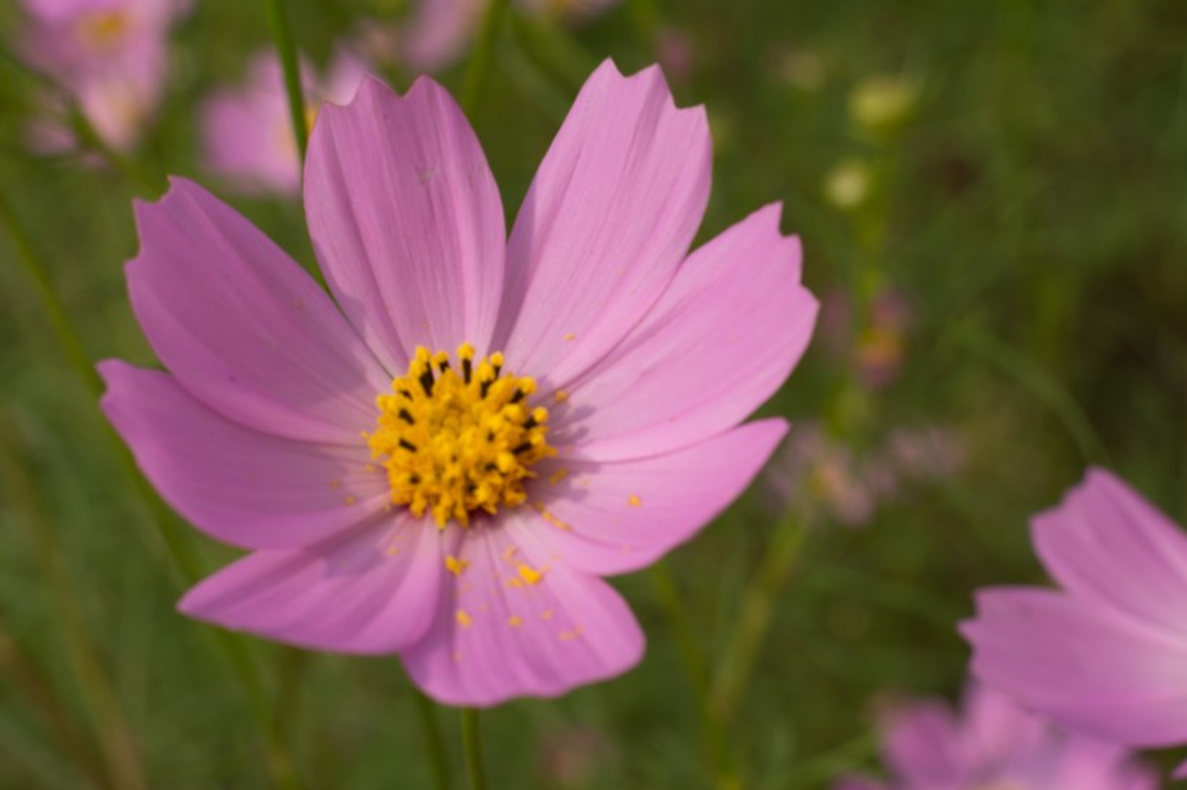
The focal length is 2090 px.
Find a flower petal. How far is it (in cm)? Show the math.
Position in the image: (602, 223)
Opposite edges: (539, 376), (663, 81)
Apparent size = √((663 − 539)² + (376 − 81)²) = 320 px
True size ≈ 3.1 cm
Depth = focal length × true size / apparent size = 2090 × 3.1 / 320 = 20.2 cm
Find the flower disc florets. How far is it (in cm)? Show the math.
Position in the image: (459, 436)
Opposite edges: (375, 459), (546, 410)
Apparent size = √((546 − 375)² + (459 − 410)²) = 178 px
True size ≈ 1.8 cm
Depth = focal length × true size / apparent size = 2090 × 1.8 / 178 = 21.1 cm
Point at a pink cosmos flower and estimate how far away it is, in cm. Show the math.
Position in the image: (482, 421)
Opposite edges: (164, 491), (795, 265)
Apparent size = √((795 − 164)² + (491 − 265)²) = 670 px
True size ≈ 6.4 cm
Depth = focal length × true size / apparent size = 2090 × 6.4 / 670 = 20.0 cm
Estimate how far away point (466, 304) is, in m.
0.211
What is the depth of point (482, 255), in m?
0.207
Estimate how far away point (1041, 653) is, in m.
0.212
